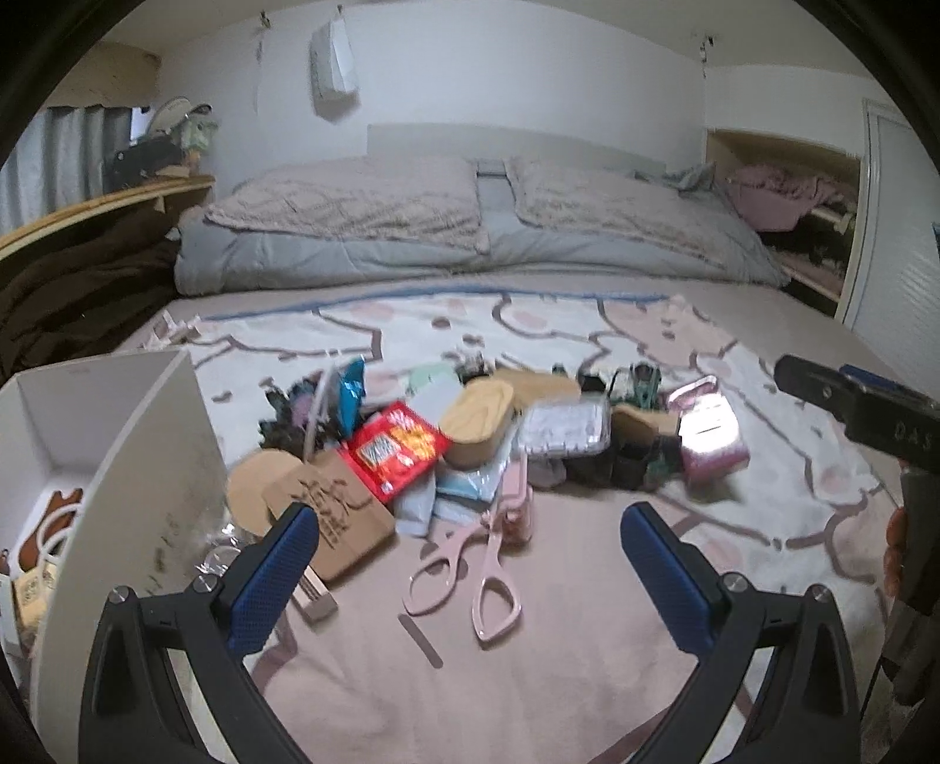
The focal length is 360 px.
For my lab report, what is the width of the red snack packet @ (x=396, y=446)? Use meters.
About 0.064 meters across.
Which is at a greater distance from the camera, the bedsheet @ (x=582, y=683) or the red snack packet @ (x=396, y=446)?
Looks like the red snack packet.
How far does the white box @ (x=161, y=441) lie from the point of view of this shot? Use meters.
Roughly 0.146 meters.
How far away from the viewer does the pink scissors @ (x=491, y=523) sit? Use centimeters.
Approximately 21.6 centimeters.
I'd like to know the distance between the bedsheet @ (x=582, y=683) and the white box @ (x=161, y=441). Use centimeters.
Looks like 25.9 centimeters.
